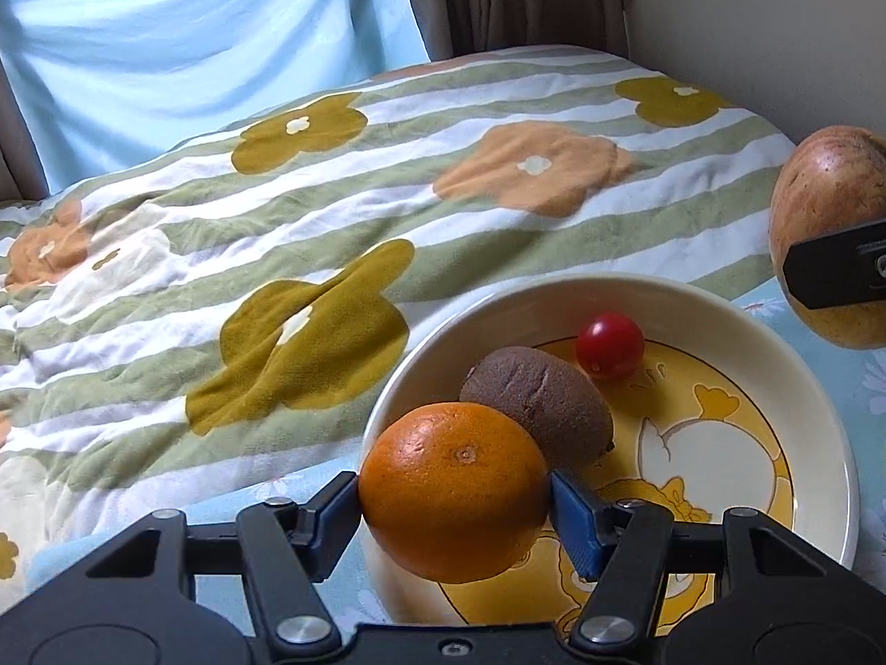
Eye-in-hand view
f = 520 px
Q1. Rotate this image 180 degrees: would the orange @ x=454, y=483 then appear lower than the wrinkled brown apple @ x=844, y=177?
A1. no

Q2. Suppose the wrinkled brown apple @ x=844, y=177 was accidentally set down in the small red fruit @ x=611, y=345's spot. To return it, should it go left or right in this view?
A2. right

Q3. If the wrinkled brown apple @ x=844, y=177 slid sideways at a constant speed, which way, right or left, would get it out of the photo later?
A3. left

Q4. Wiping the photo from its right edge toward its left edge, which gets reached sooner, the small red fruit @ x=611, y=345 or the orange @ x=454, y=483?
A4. the small red fruit

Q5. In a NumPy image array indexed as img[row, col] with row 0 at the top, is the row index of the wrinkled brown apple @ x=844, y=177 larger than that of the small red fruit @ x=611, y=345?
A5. no

